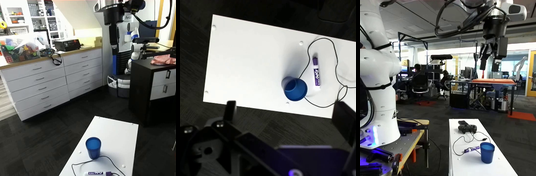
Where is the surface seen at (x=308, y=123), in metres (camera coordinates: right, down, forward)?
(0.326, 0.285, 1.491)

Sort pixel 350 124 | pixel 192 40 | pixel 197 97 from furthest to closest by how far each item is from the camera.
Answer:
pixel 197 97, pixel 192 40, pixel 350 124

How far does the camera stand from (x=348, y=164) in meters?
0.078

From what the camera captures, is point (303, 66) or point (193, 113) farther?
point (193, 113)

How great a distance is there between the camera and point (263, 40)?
613 mm

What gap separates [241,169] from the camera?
0.100m

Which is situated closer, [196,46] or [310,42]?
[310,42]

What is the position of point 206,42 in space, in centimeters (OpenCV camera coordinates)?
(-41.6, -30.6, 117.6)

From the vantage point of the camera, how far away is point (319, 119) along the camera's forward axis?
1.499 m

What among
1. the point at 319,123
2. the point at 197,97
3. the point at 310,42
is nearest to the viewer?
the point at 310,42

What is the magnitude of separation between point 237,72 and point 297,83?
20.7 centimetres

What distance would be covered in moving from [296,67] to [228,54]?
0.244 m

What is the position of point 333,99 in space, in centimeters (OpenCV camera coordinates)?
(24.3, 4.2, 70.3)

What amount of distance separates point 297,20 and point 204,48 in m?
0.654

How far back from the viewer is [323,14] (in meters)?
1.243

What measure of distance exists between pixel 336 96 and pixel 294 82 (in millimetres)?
208

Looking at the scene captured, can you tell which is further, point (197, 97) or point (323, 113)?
point (197, 97)

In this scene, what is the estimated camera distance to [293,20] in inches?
48.28

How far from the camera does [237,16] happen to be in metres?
1.165

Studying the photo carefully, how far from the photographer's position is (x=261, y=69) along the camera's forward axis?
63.6 cm

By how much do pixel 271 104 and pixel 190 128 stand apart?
57.0cm

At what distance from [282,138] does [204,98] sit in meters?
1.005

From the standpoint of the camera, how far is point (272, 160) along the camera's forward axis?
0.255ft
